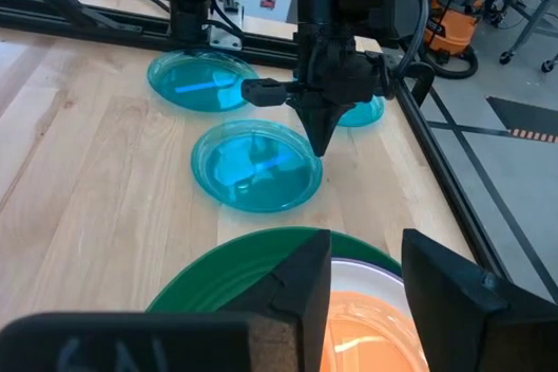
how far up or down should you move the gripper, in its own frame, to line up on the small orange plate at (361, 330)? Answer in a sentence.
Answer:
Shift 14.3cm down.
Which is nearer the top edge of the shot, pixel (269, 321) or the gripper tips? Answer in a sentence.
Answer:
The gripper tips are closer to the top edge than pixel (269, 321).
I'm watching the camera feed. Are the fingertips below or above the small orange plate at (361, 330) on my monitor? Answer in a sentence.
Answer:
In the frame, the fingertips are above the small orange plate at (361, 330).
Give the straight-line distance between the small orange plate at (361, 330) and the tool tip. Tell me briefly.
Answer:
18.3cm in a straight line.
